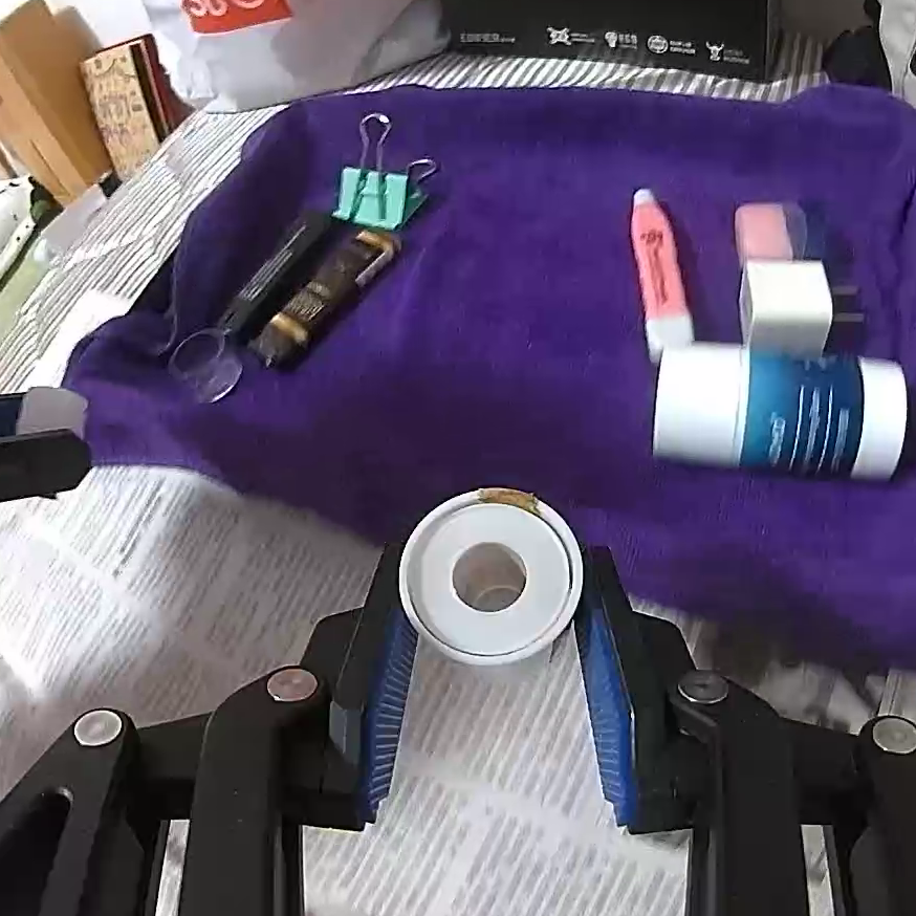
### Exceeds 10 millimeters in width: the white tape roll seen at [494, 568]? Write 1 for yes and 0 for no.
1

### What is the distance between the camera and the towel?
240 millimeters

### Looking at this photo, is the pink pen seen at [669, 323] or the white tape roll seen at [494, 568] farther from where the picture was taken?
The pink pen

